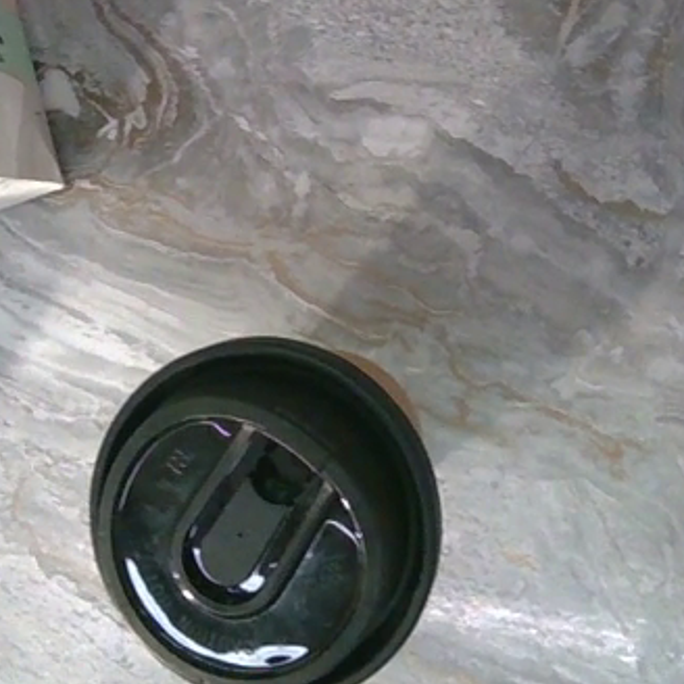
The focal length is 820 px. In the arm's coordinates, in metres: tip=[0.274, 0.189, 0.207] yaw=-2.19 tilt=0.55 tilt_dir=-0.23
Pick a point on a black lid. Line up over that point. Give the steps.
Black lid: at (267, 520)
Going straight down, the gripper lands at: (471, 363)
Offset right in the picture ≈ -0.038 m
Offset up in the picture ≈ -0.024 m
Picture right, in the arm's axes = (cos(yaw), sin(yaw)) = (cos(-2.19), sin(-2.19)) = (-0.580, -0.814)
Picture up, in the arm's axes = (-sin(yaw), cos(yaw)) = (0.814, -0.580)
Move = offset right × picture right + offset up × picture up = -0.038 × (-0.580, -0.814) + (-0.024) × (0.814, -0.580) = (0.003, 0.045) m
Goal = tip + move = (0.274, 0.189) + (0.003, 0.045) = (0.277, 0.234) m
Length of the move = √(0.003² + 0.045²) = 0.045 m
Lined up before moving (within 0.02 m)? 0.045 ≥ 0.02, so no
